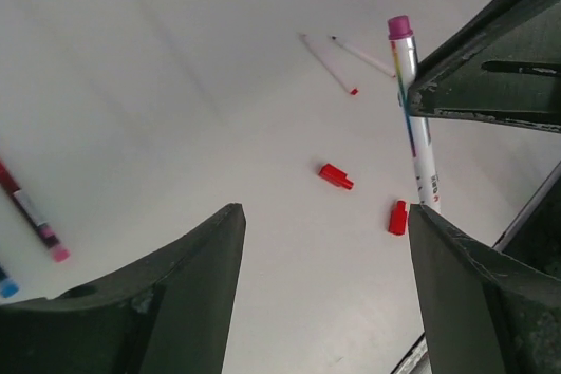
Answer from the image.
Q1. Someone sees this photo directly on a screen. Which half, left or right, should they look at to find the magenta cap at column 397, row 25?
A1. right

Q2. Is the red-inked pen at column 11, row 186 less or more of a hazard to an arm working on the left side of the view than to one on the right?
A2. more

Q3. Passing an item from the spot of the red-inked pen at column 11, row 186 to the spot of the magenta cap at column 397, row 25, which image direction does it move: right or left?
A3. right

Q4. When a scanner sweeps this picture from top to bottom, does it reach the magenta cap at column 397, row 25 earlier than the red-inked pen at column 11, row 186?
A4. yes

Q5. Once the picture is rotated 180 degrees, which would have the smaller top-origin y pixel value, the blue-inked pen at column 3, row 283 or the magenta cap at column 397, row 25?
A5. the blue-inked pen

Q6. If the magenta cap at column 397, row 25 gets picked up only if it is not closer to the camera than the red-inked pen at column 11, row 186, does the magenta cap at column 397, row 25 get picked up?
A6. no

